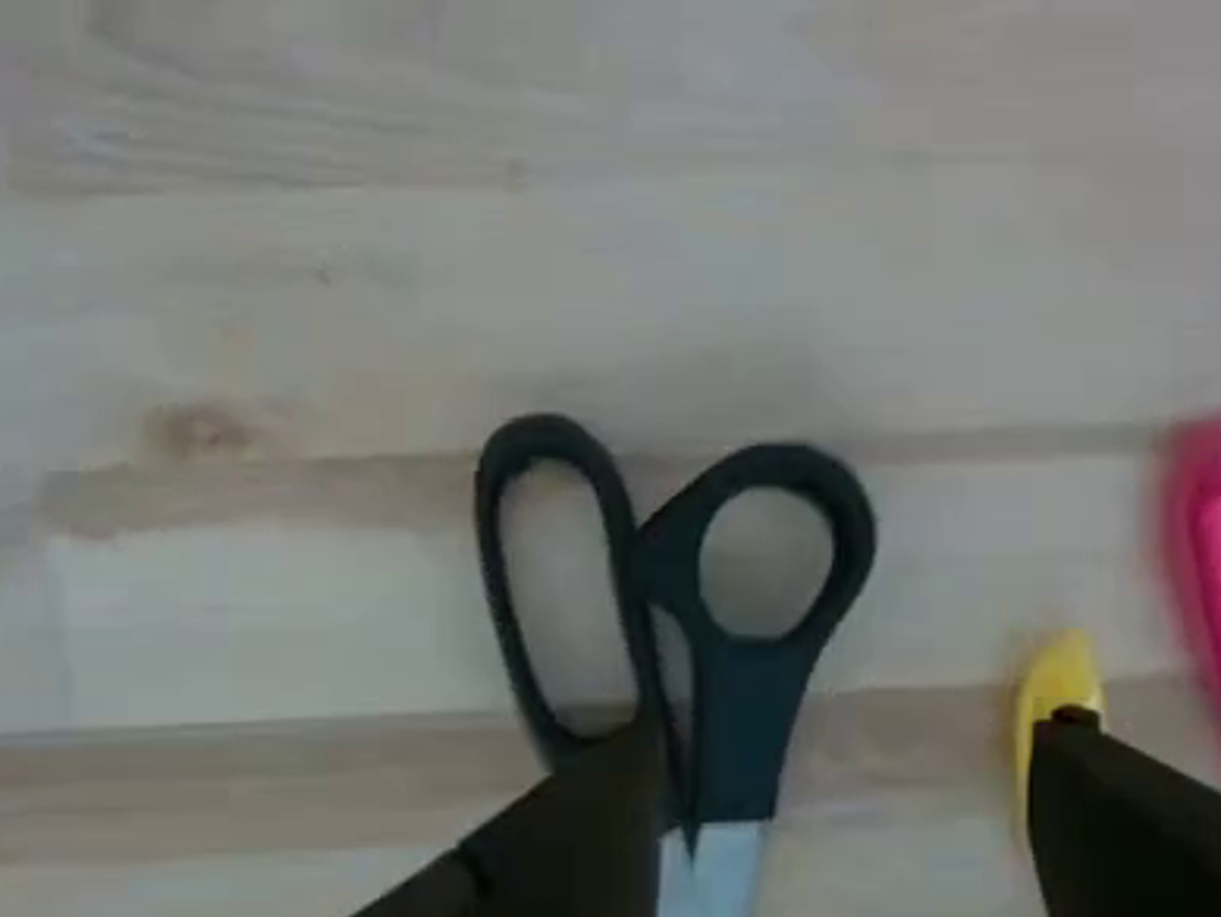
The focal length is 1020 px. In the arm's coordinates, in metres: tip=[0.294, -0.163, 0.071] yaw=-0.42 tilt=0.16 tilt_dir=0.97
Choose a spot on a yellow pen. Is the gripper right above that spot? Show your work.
Yellow pen: pixel (1062, 679)
Where the gripper would land: (783, 592)
Offset right in the image ≈ 0.051 m
Offset up in the image ≈ -0.017 m
Image right, in the arm's axes = (cos(yaw), sin(yaw)) = (cos(-0.42), sin(-0.42)) = (0.913, -0.408)
Image up, in the arm's axes = (-sin(yaw), cos(yaw)) = (0.408, 0.913)
Move = offset right × image right + offset up × image up = 0.051 × (0.913, -0.408) + (-0.017) × (0.408, 0.913) = (0.040, -0.036) m
Goal = tip + move = (0.294, -0.163) + (0.040, -0.036) = (0.334, -0.199) m
Distance to move = √(0.040² + (-0.036)²) = 0.054 m
Lined up (within 0.02 m)? 0.054 ≥ 0.02, so no
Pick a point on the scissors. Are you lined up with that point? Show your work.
Scissors: pixel (748, 670)
Where the gripper would land: (783, 592)
Offset right in the image ≈ -0.006 m
Offset up in the image ≈ -0.013 m
Image right, in the arm's axes = (cos(yaw), sin(yaw)) = (cos(-0.42), sin(-0.42)) = (0.913, -0.408)
Image up, in the arm's axes = (-sin(yaw), cos(yaw)) = (0.408, 0.913)
Move = offset right × image right + offset up × image up = -0.006 × (0.913, -0.408) + (-0.013) × (0.408, 0.913) = (-0.011, -0.009) m
Goal = tip + move = (0.294, -0.163) + (-0.011, -0.009) = (0.283, -0.172) m
Distance to move = √((-0.011)² + (-0.009)²) = 0.014 m
Lined up (within 0.02 m)? 0.014 < 0.02, so yes
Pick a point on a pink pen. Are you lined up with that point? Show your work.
Pink pen: pixel (1216, 538)
Where the gripper would land: (783, 592)
Offset right in the image ≈ 0.077 m
Offset up in the image ≈ 0.010 m
Image right, in the arm's axes = (cos(yaw), sin(yaw)) = (cos(-0.42), sin(-0.42)) = (0.913, -0.408)
Image up, in the arm's axes = (-sin(yaw), cos(yaw)) = (0.408, 0.913)
Move = offset right × image right + offset up × image up = 0.077 × (0.913, -0.408) + 0.010 × (0.408, 0.913) = (0.074, -0.022) m
Goal = tip + move = (0.294, -0.163) + (0.074, -0.022) = (0.368, -0.185) m
Distance to move = √(0.074² + (-0.022)²) = 0.077 m
Lined up (within 0.02 m)? 0.077 ≥ 0.02, so no
